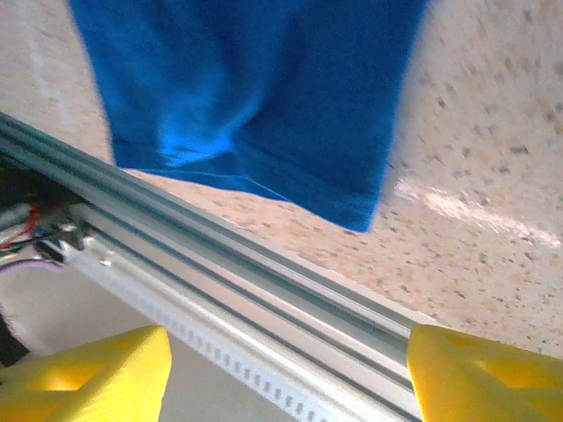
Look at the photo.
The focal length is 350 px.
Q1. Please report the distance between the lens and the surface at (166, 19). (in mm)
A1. 171 mm

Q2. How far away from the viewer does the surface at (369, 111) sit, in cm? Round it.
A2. 14 cm

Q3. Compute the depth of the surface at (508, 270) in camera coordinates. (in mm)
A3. 151 mm

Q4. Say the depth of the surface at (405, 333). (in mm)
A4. 200 mm

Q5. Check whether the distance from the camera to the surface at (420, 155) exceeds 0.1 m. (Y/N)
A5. Y

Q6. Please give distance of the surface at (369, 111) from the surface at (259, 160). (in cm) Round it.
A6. 6 cm

